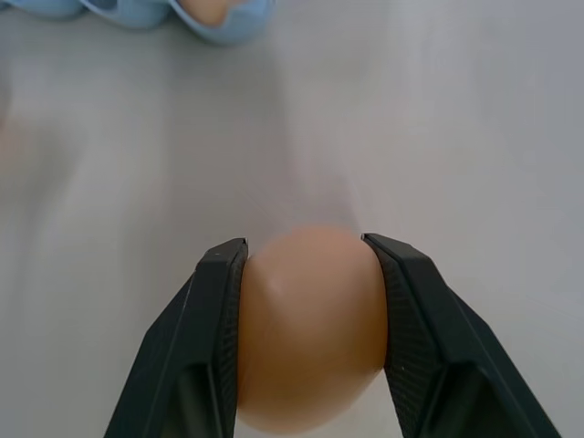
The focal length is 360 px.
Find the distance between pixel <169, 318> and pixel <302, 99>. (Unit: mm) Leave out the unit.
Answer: 109
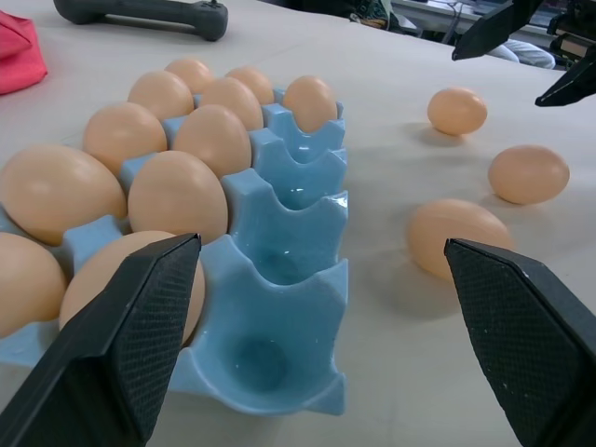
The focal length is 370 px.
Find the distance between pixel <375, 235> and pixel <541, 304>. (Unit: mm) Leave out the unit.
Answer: 139
